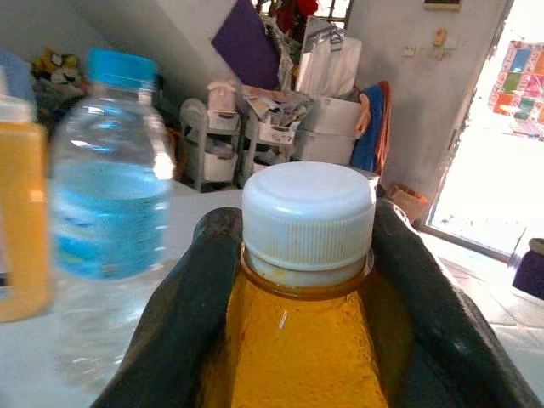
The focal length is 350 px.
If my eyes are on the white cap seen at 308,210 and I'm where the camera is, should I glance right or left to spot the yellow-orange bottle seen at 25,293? left
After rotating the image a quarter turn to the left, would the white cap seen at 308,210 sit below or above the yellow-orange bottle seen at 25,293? above
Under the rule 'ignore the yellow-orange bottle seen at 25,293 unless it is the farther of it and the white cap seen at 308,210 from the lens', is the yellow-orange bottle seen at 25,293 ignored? no
